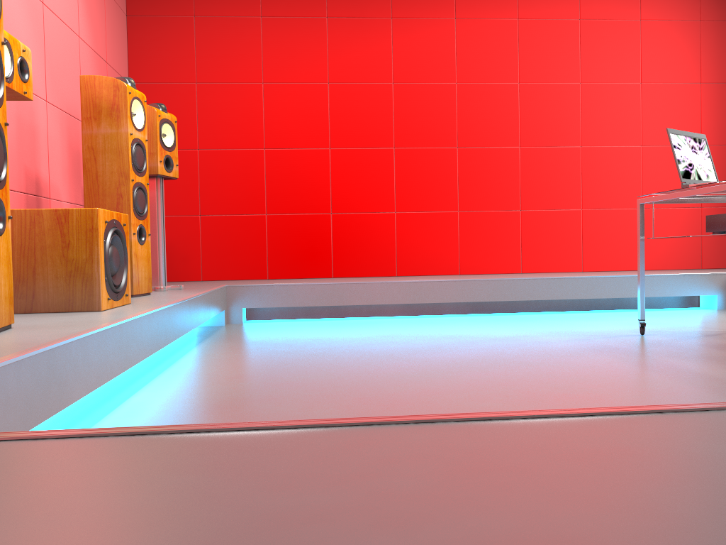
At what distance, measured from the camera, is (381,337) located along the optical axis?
3.24 meters

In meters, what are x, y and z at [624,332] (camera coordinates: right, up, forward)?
(1.34, -0.31, 3.24)

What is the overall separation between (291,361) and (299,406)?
771 millimetres

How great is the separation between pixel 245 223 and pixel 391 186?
1157mm

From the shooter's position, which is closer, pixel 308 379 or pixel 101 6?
pixel 308 379

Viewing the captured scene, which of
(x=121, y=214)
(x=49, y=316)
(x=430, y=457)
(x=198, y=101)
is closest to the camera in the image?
(x=430, y=457)

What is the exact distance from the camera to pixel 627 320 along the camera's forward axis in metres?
3.78

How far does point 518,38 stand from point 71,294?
13.3ft

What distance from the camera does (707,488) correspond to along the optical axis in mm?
470

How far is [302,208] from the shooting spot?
4.85 meters

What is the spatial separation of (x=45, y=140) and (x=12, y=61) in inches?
35.2

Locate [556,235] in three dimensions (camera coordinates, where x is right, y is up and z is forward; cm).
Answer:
(154, 30, 501)

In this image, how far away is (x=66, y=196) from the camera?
3.47 meters

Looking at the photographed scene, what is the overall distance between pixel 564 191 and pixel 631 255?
75 centimetres

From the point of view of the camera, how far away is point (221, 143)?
15.7 ft

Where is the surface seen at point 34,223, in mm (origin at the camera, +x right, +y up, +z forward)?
(-1129, 169, 2160)

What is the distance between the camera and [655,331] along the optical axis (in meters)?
3.24

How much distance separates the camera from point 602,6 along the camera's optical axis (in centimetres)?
499

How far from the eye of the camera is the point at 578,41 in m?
4.98

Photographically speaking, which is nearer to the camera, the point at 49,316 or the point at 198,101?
the point at 49,316

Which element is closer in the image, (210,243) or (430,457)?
(430,457)

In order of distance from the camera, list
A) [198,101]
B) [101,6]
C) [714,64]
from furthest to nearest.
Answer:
[714,64]
[198,101]
[101,6]

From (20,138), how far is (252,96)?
83.6 inches
